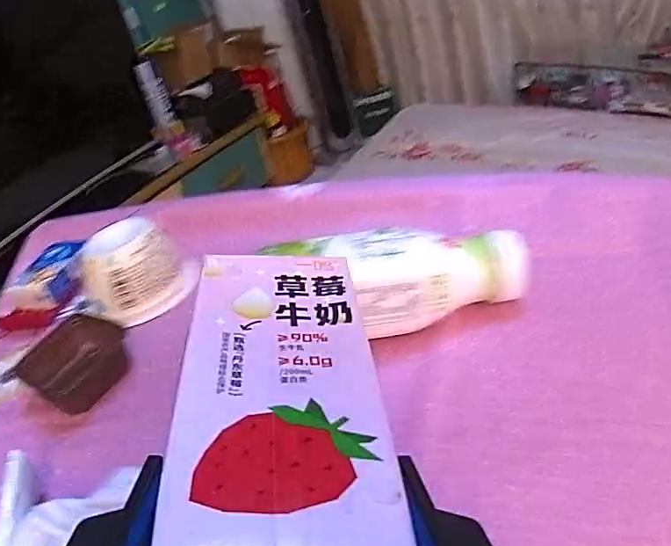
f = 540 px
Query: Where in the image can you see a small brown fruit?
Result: This image doesn't seem to have a small brown fruit in it.
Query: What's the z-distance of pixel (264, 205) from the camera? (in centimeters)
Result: Its depth is about 43.4 centimeters.
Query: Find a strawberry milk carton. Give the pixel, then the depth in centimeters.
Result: (284, 427), 11.2 centimeters
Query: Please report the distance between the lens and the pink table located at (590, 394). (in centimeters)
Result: It's 23.6 centimeters away.
